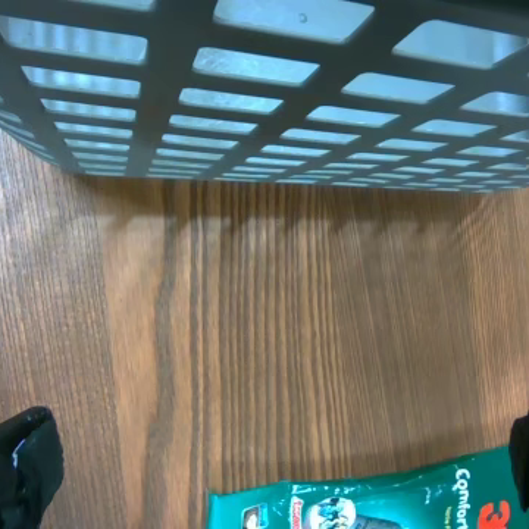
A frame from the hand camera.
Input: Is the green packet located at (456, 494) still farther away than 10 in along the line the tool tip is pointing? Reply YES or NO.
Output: NO
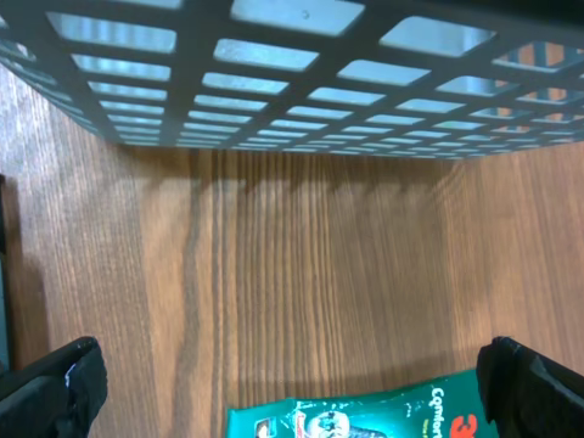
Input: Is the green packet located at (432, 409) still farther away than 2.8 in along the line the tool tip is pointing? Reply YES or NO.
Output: YES
